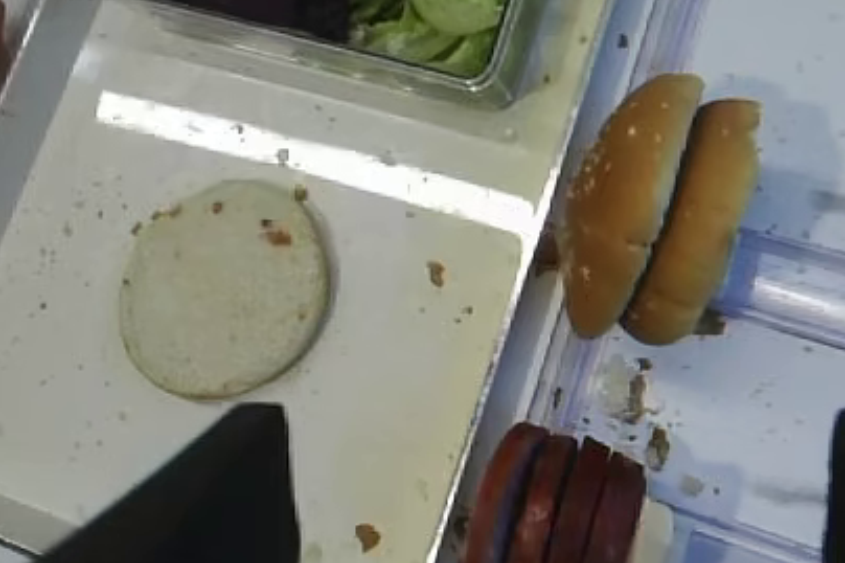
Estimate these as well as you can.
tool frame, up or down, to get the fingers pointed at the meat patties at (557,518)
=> down
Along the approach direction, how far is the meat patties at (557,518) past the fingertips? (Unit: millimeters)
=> 173
